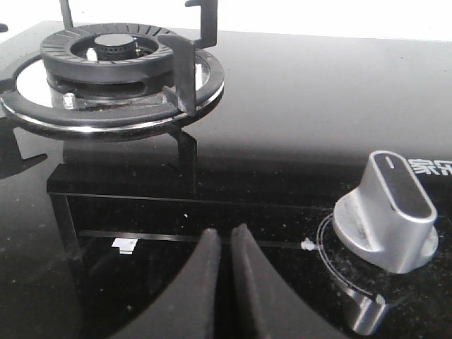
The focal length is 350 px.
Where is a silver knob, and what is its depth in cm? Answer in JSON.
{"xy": [387, 212], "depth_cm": 13.6}
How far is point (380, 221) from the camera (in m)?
0.140
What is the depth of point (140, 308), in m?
0.138
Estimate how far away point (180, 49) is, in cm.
23.0
